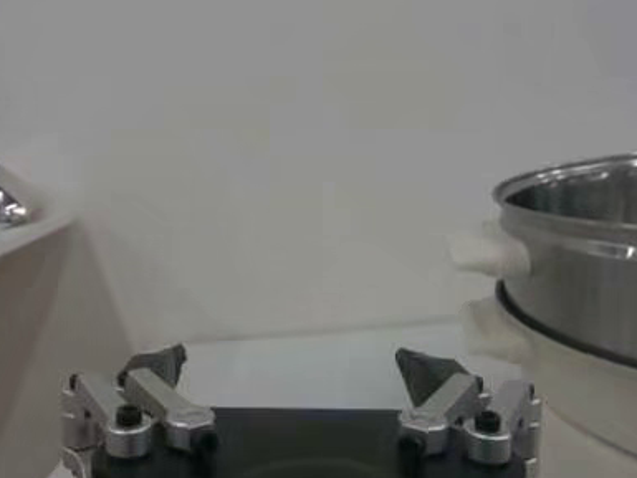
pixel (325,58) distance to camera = 690 millimeters
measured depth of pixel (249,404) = 573 millimeters
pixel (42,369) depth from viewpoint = 811 millimeters
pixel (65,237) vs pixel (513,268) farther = pixel (65,237)
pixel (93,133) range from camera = 732 millimeters
